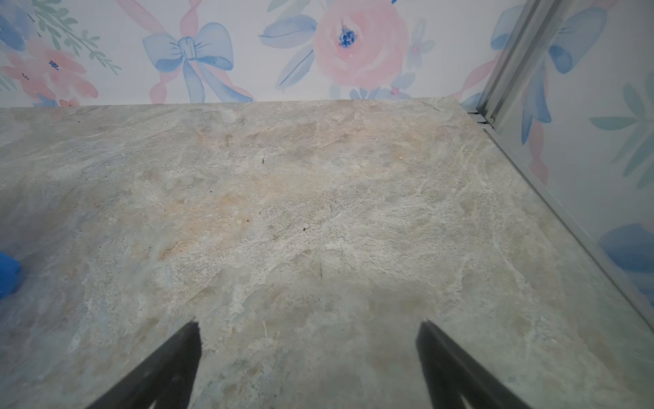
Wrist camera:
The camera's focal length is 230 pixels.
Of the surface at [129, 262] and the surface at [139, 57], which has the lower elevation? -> The surface at [129, 262] is lower.
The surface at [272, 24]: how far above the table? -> It's 0.101 m up.
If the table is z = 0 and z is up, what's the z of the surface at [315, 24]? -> It's 0.099 m up.
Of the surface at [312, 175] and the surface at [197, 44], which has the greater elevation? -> It's the surface at [197, 44].
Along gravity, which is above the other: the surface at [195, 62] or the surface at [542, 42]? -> It's the surface at [542, 42].
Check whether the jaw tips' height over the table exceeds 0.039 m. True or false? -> true
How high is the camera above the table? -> It's 0.184 m up.
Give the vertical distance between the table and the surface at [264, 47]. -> Its height is 0.074 m.
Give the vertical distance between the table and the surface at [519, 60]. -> Its height is 0.057 m.
